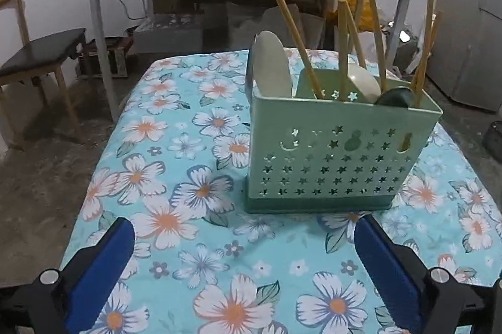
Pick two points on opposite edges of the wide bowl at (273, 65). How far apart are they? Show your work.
Actual size ≈ 3.1 cm
Edges: (251, 67), (288, 63)
Size in pixels = √((288 − 251)² + (67 − 63)²) = 37 px
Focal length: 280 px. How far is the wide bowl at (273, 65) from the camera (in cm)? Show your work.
Depth = focal length × actual size ÷ size in pixels = 280 × 3.1 ÷ 37 = 23.5 cm
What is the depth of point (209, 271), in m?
0.232
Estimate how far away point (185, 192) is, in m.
0.300
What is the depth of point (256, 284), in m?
0.224
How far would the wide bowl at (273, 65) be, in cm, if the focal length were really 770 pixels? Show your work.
Depth = focal length × actual size ÷ size in pixels = 770 × 3.1 ÷ 37 = 64.5 cm
